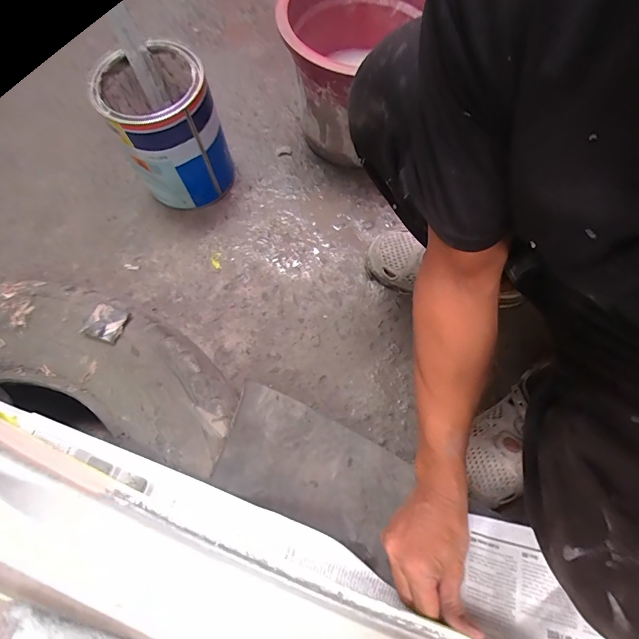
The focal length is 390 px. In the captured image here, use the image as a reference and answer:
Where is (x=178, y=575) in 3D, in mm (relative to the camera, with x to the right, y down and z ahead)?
(-123, 224, 337)

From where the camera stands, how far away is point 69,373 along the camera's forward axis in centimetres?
47.1

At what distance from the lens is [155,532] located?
35.6 centimetres

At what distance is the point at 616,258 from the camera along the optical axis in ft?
0.830

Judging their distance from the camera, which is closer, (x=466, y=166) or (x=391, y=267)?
(x=466, y=166)

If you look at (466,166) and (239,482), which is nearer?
(466,166)

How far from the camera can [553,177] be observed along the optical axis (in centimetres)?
22.8

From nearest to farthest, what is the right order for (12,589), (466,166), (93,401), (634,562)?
(634,562)
(466,166)
(12,589)
(93,401)

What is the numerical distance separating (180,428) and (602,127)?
43.2 cm

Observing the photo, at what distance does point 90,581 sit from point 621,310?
1.609 feet

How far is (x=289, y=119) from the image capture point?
2.567 ft

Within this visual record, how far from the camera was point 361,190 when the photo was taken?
0.740 meters

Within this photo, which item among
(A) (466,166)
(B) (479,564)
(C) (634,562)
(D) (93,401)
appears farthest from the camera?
(D) (93,401)

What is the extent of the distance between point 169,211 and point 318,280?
312mm

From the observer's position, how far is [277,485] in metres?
0.423

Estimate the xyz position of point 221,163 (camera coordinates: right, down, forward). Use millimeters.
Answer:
(-175, -278, 689)

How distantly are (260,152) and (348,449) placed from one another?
57.8 centimetres

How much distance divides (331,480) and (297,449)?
2.31 inches

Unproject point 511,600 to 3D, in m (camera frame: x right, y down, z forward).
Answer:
(0.189, 0.277, 0.379)

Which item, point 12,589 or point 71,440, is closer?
point 12,589

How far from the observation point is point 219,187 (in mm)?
717

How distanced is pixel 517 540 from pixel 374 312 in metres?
0.371

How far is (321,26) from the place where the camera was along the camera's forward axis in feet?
2.173
